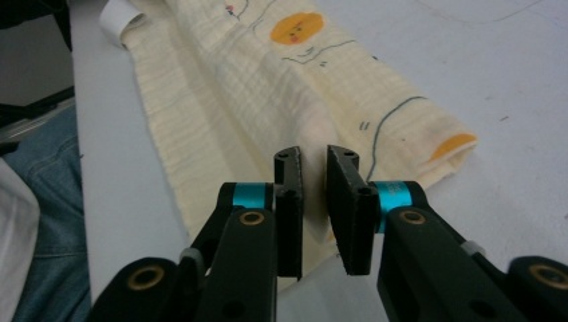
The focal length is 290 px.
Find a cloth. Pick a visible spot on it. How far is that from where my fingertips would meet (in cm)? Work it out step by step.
Where the fingertips would meet: pixel (306, 177), depth ~ 11.2 cm
Cloth: pixel (261, 83), depth ~ 16.7 cm
Ahead = object depth - fingertip depth = 16.7 - 11.2 = 5.5 cm
Right of the fingertips ~ -2.1 cm
Down from the fingertips ~ -5.1 cm
Straight-line distance = sqrt(ahead**2 + right**2 + down**2) = sqrt(5.5**2 + (-2.1)**2 + (-5.1)**2) = 7.8 cm
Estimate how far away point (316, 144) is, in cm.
11.8
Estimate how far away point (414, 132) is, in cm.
13.2
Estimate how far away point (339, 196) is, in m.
0.086
